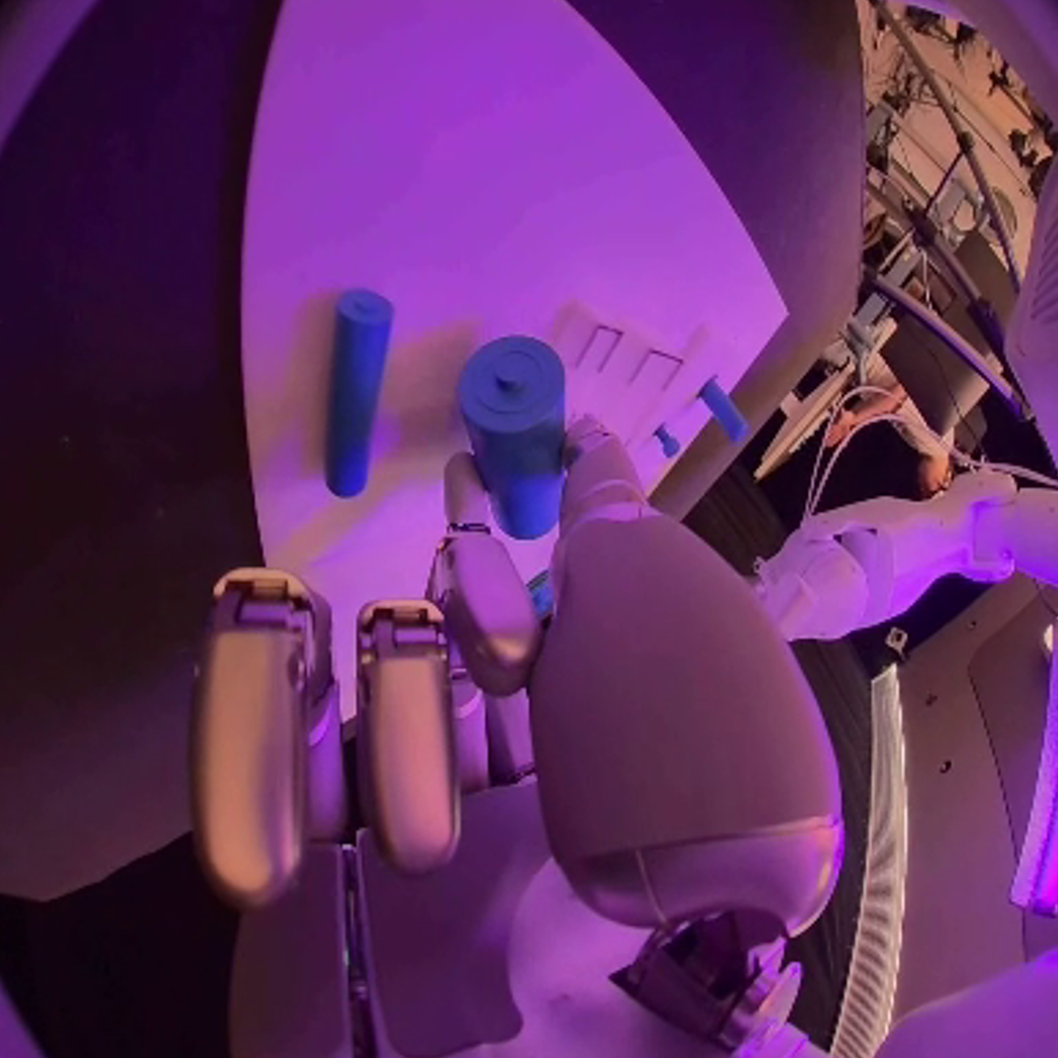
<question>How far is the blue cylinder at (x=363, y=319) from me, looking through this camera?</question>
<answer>71 millimetres</answer>
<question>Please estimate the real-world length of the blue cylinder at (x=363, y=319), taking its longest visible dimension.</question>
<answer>48 millimetres</answer>
